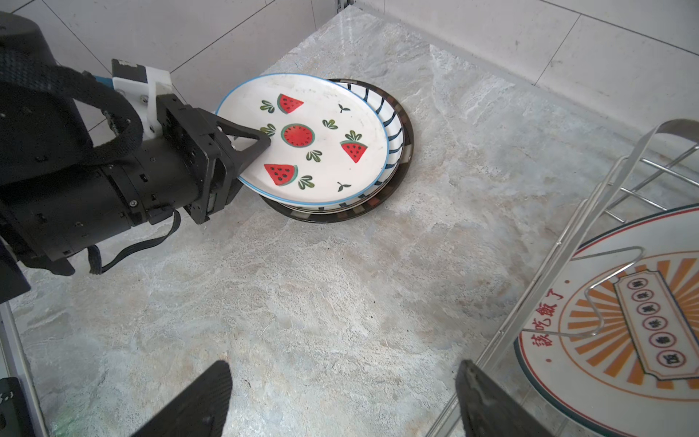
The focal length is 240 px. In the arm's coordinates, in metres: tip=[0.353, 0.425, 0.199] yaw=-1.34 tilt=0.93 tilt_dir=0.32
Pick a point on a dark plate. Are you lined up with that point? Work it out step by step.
Dark plate: pixel (405, 149)
Spot straight below the gripper: (354, 368)
Error right in the image ~ 0.076 m
Error up in the image ~ 0.230 m
Image right, in the arm's axes = (cos(yaw), sin(yaw)) = (cos(-1.34), sin(-1.34)) = (0.229, -0.973)
Image up, in the arm's axes = (-sin(yaw), cos(yaw)) = (0.973, 0.229)
Move = error right * image right + error up * image up = 0.076 * (0.229, -0.973) + 0.230 * (0.973, 0.229) = (0.241, -0.021) m
Target = tip + move = (0.353, 0.425) + (0.241, -0.021) = (0.594, 0.404) m
Distance to move = sqrt(0.241**2 + (-0.021)**2) = 0.242 m
Lined up (within 0.02 m)? 0.242 >= 0.02, so no
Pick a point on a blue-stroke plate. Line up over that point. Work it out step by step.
Blue-stroke plate: pixel (393, 128)
Spot straight below the gripper: (354, 368)
Error right in the image ~ 0.064 m
Error up in the image ~ 0.258 m
Image right, in the arm's axes = (cos(yaw), sin(yaw)) = (cos(-1.34), sin(-1.34)) = (0.229, -0.973)
Image up, in the arm's axes = (-sin(yaw), cos(yaw)) = (0.973, 0.229)
Move = error right * image right + error up * image up = 0.064 * (0.229, -0.973) + 0.258 * (0.973, 0.229) = (0.266, -0.003) m
Target = tip + move = (0.353, 0.425) + (0.266, -0.003) = (0.619, 0.422) m
Distance to move = sqrt(0.266**2 + (-0.003)**2) = 0.266 m
Already lined up (within 0.02 m)? 0.266 >= 0.02, so no
